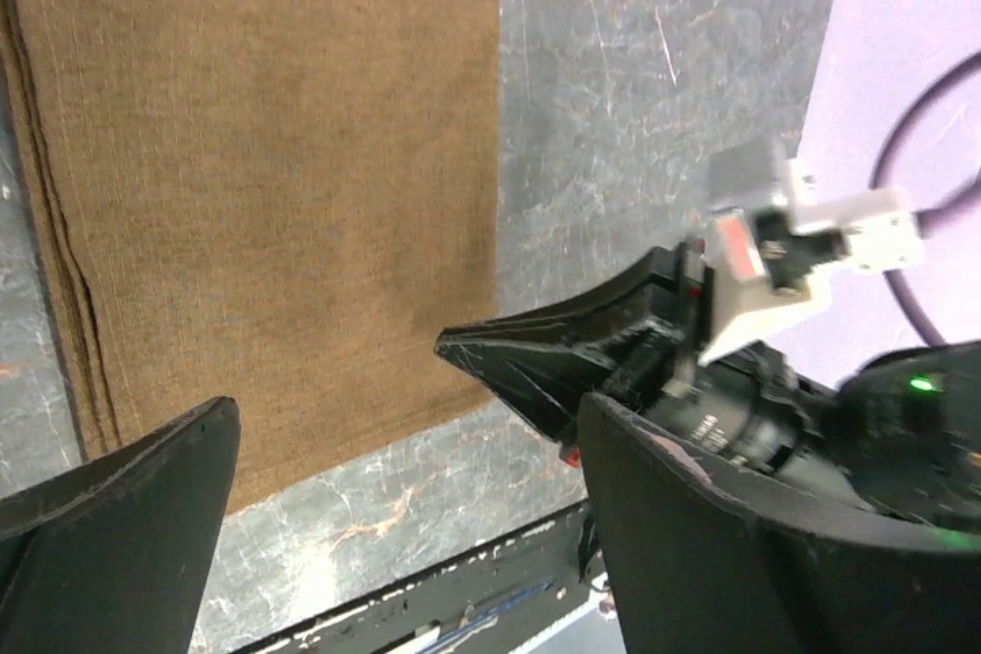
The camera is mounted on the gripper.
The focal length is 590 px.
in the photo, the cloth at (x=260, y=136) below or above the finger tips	above
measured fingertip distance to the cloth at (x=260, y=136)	0.163 m
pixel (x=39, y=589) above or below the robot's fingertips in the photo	below
